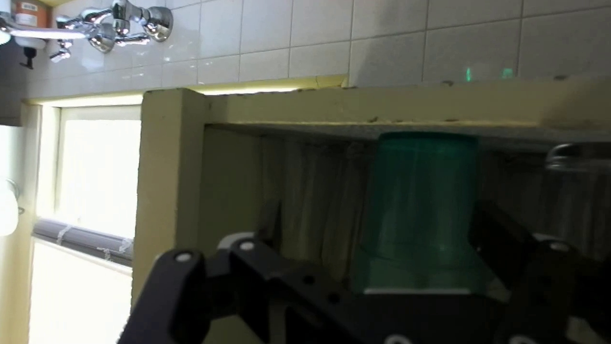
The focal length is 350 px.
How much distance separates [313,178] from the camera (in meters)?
0.35

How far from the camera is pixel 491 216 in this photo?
0.462ft

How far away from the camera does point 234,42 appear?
2.114ft

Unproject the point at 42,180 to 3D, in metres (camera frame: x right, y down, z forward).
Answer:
(-0.786, 0.024, 1.060)

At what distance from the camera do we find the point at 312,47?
1.829 feet

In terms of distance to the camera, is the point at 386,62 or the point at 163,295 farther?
the point at 386,62

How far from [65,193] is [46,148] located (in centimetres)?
14.6

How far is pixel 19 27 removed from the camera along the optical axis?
2.143ft

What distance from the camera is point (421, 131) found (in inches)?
8.49

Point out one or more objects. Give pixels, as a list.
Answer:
- translucent teal tumbler (425, 210)

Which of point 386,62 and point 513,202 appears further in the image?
point 386,62

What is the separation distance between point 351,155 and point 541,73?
0.25m

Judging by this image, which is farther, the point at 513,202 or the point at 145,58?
the point at 145,58

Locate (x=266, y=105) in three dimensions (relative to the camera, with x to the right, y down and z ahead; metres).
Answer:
(-0.026, -0.044, 0.235)

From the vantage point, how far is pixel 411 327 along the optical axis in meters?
0.08

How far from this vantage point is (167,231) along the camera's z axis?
250mm

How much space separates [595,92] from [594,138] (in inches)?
1.60

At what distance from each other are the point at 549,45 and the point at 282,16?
38.4cm
